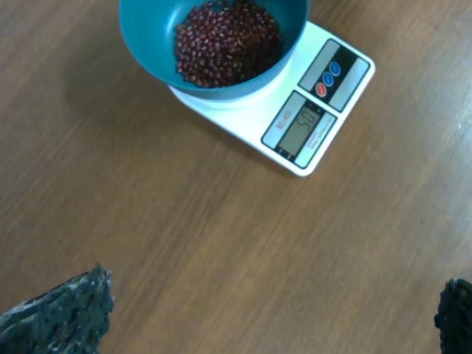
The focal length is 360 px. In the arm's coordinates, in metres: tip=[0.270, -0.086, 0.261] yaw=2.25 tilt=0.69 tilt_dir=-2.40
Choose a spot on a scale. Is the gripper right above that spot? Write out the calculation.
Scale: at (315, 98)
Where the gripper would land: (293, 265)
Error right in the image ≈ 0.025 m
Error up in the image ≈ 0.174 m
Image right, in the arm's axes = (cos(yaw), sin(yaw)) = (cos(2.25), sin(2.25)) = (-0.628, 0.778)
Image up, in the arm's axes = (-sin(yaw), cos(yaw)) = (-0.778, -0.628)
Move = error right × image right + error up × image up = 0.025 × (-0.628, 0.778) + 0.174 × (-0.778, -0.628) = (-0.151, -0.090) m
Target = tip + move = (0.270, -0.086) + (-0.151, -0.090) = (0.119, -0.176) m
Distance to move = √((-0.151)² + (-0.090)²) = 0.176 m
Lined up (within 0.02 m)? 0.176 ≥ 0.02, so no
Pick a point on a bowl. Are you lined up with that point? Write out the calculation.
Bowl: at (149, 21)
Where the gripper would land: (293, 265)
Error right in the image ≈ -0.139 m
Error up in the image ≈ 0.232 m
Image right, in the arm's axes = (cos(yaw), sin(yaw)) = (cos(2.25), sin(2.25)) = (-0.628, 0.778)
Image up, in the arm's axes = (-sin(yaw), cos(yaw)) = (-0.778, -0.628)
Move = error right × image right + error up × image up = -0.139 × (-0.628, 0.778) + 0.232 × (-0.778, -0.628) = (-0.093, -0.254) m
Target = tip + move = (0.270, -0.086) + (-0.093, -0.254) = (0.177, -0.340) m
Distance to move = √((-0.093)² + (-0.254)²) = 0.270 m
Lined up (within 0.02 m)? 0.270 ≥ 0.02, so no
